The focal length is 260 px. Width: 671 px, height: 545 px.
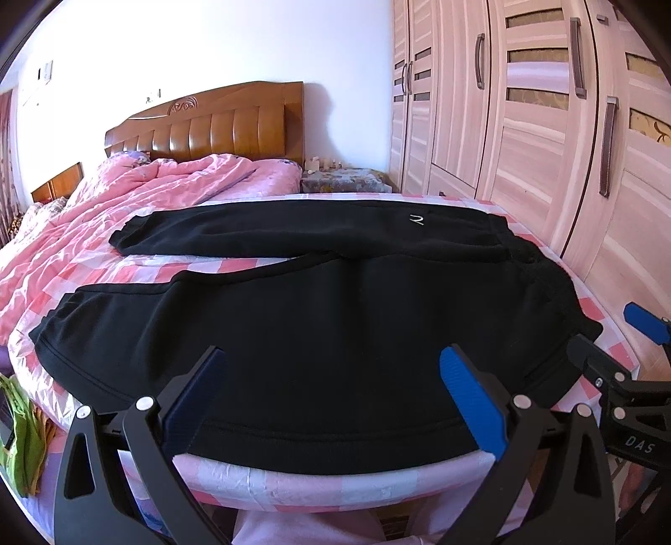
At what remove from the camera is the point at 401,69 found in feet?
3.893

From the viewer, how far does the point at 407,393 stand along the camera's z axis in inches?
7.91

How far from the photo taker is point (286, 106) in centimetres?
143.9

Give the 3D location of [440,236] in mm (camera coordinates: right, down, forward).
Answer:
(173, -67, 406)

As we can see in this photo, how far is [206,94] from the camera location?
134.3cm

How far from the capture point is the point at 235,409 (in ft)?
0.625

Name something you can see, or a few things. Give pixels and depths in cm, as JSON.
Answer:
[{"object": "crumpled pink quilt", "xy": [138, 196], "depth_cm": 83.6}, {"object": "black pants", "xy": [319, 310], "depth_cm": 28.1}, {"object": "wooden headboard", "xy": [217, 125], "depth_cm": 143.1}, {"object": "checked pink-and-white sheet", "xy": [235, 268], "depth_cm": 36.1}, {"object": "small white logo", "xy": [416, 219], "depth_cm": 46.2}]

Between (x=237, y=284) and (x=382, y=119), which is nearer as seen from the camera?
(x=237, y=284)

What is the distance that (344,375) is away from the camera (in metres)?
0.219

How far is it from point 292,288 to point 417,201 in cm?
41.4

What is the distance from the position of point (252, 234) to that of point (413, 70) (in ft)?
4.433

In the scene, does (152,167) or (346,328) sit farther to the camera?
(152,167)

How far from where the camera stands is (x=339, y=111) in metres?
1.577

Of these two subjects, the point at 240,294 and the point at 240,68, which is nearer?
the point at 240,294

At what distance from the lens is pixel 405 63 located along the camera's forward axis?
1.105m

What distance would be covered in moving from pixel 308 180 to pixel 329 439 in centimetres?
151.2

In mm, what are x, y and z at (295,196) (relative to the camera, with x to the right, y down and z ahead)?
(-97, -194, 603)

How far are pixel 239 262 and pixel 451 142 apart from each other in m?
0.907
